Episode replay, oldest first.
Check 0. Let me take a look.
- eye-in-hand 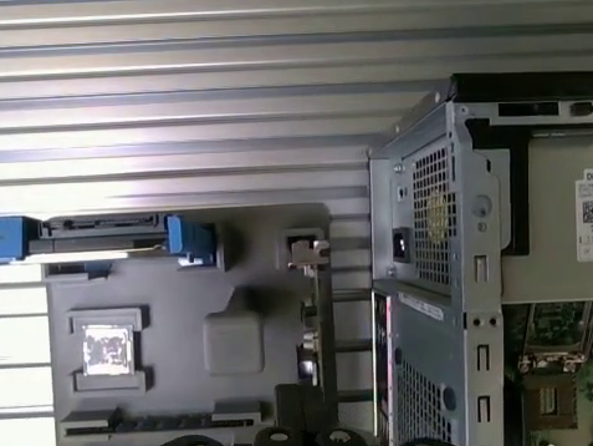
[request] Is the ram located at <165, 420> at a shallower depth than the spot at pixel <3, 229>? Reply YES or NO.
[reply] NO
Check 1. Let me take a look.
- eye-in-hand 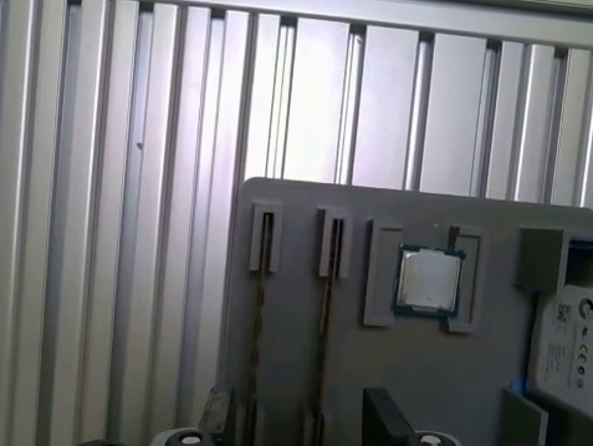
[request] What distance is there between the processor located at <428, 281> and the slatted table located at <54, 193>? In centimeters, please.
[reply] about 21.4 cm
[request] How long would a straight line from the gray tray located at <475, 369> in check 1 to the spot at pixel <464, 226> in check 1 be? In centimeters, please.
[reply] about 8.2 cm
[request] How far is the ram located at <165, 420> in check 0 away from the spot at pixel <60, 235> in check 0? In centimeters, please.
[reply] about 19.7 cm
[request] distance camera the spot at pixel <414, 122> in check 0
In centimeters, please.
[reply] about 26.9 cm
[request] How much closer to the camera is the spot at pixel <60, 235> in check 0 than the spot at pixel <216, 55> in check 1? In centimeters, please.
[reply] 6.2 cm
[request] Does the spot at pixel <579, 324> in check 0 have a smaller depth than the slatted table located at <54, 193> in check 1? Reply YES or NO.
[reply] NO
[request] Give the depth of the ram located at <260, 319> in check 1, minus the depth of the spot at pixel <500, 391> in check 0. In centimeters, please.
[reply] 5.9 cm
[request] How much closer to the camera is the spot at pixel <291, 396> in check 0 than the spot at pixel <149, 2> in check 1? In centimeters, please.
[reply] 12.8 cm
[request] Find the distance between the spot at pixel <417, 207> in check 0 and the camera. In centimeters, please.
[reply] about 31.3 cm
